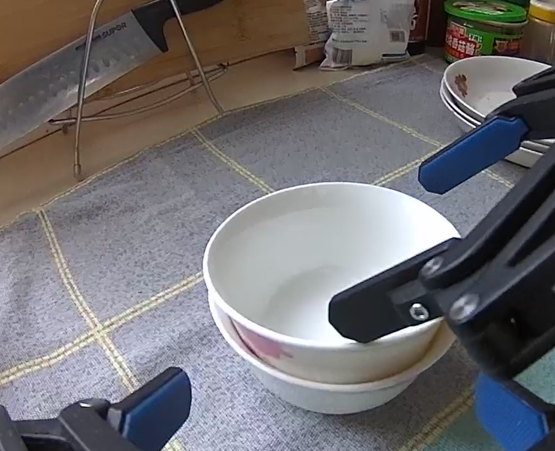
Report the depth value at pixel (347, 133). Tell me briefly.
Roughly 41.3 centimetres.
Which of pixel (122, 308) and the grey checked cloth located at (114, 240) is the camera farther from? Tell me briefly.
The grey checked cloth located at (114, 240) is the farther one.
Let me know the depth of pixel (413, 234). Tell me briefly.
Somewhere near 22.2 centimetres.
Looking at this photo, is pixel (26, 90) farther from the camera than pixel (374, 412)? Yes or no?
yes
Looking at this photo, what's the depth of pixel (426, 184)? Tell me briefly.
The depth is 21.6 centimetres.
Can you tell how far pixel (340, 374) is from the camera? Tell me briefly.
The depth is 16.4 centimetres.
